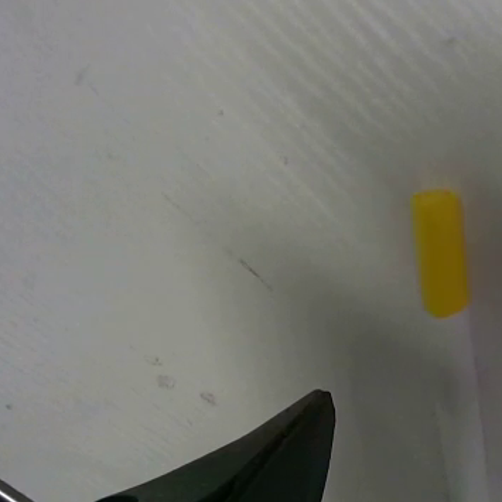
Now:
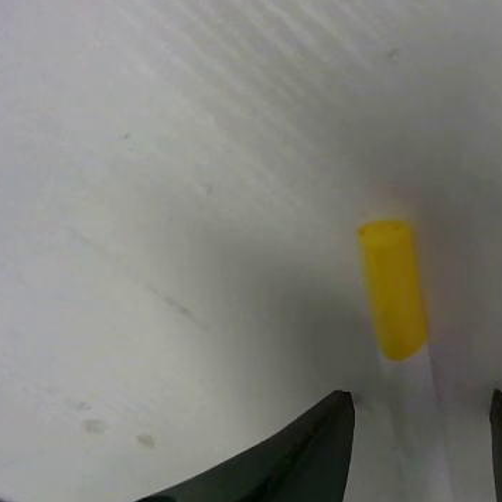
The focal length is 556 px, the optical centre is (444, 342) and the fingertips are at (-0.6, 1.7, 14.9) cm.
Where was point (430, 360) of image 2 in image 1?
[470, 329]
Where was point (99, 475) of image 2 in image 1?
[165, 430]
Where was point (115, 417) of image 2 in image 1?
[183, 374]
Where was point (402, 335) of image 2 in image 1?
[446, 294]
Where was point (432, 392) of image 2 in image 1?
[470, 359]
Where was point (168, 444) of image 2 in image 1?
[228, 402]
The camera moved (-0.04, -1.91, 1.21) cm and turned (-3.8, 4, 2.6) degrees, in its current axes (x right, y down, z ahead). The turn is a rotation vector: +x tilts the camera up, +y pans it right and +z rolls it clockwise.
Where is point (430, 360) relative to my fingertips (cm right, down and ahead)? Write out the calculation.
In image 1: (470, 329)
Lens distortion: small
Corrected for the turn = (470, 329) rotated by (3.8, -4, -2.6) degrees = (430, 292)
Shift in y = 292 - 360 = -68 px
Pixels from centre = 292 - 342 = -50 px
Depth = (focal length * move down - pixels from centre * move ahead) / shift = (556 * (-1.91) - (-50) * 1.21) / (-68) = (-1061.96 - (-60.5)) / (-68) = -1001.46 / (-68) = 14.7 cm
Right of the camera = (x - centre x) * depth / focal length = (430 - 444) * 14.7 / 556 = -0.4 cm
Down from the camera = (y - centre y) * depth / focal length = (360 - 342) * 14.7 / 556 = 0.5 cm
From the fingertips = (right, down, depth) - fingertips = (-0.4, 0.5, 14.7) - (-0.6, 1.7, 14.9) = (0.2, -1.2, -0.2) cm
If I closed now, would that point be between the fingertips? maybe
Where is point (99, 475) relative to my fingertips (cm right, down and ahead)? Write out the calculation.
In image 1: (165, 430)
Lens distortion: small
Corrected for the turn = (165, 430) rotated by (3.8, -4, -2.6) degrees = (121, 409)
Shift in y = 409 - 475 = -66 px
Pixels from centre = 409 - 342 = 67 px
Depth = (focal length * move down - pixels from centre * move ahead) / shift = (556 * (-1.91) - 67 * 1.21) / (-66) = (-1061.96 - 81.07) / (-66) = -1143.03 / (-66) = 17.3 cm
Right of the camera: about -10.9 cm
Down from the camera: about 4.2 cm
From the fingertips = (right, down, depth) - fingertips = (-10.9, 4.2, 17.3) - (-0.6, 1.7, 14.9) = (-10.3, 2.5, 2.4) cm
If I closed now, would that point be between the fingertips? no
